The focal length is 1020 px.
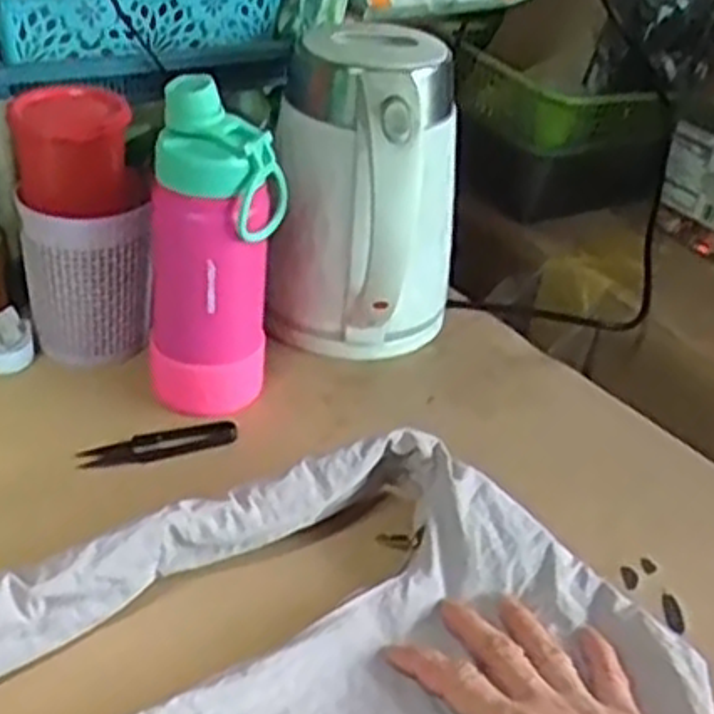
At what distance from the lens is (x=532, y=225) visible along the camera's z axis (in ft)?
3.354

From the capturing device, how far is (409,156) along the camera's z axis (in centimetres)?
62.3

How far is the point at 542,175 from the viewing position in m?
0.976

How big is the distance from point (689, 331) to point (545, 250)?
0.173 m

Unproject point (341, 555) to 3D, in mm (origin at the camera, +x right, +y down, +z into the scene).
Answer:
(-9, 113, 586)

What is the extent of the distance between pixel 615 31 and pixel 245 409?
0.557 metres

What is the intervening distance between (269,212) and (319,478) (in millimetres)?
174

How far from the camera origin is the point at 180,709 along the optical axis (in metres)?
0.450

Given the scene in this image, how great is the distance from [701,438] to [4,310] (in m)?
0.591

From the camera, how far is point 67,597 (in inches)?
19.29

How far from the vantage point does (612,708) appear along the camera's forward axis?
1.608 ft

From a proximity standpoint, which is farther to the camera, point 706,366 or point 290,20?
point 706,366

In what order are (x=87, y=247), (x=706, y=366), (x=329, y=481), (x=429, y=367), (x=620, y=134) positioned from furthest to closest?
(x=620, y=134) > (x=706, y=366) > (x=429, y=367) > (x=87, y=247) > (x=329, y=481)

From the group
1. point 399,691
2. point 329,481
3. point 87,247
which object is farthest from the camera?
point 87,247

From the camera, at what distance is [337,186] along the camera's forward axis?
0.696 metres

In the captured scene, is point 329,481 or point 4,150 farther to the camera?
point 4,150

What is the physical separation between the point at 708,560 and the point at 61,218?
1.556 ft

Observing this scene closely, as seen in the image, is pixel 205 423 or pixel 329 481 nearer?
pixel 329 481

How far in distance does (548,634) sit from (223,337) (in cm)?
27.1

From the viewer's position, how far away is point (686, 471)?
69.1cm

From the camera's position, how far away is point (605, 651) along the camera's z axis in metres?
0.531

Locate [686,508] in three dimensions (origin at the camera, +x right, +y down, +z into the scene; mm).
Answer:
(218, 100, 689)

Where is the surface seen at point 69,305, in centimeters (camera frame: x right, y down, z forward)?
(-19.8, -3.5, 69.2)
